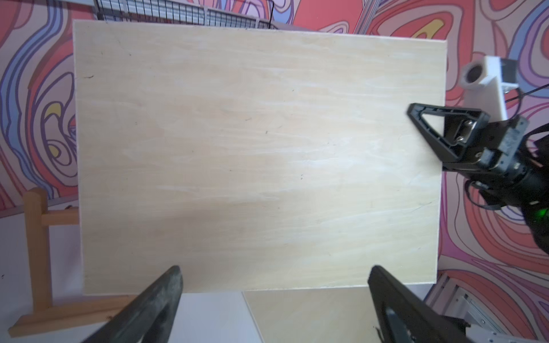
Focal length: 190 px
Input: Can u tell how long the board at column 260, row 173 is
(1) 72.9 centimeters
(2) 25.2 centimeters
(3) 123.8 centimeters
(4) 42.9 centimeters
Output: (4) 42.9 centimeters
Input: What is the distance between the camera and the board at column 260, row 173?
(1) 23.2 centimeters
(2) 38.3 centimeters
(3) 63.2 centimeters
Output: (1) 23.2 centimeters
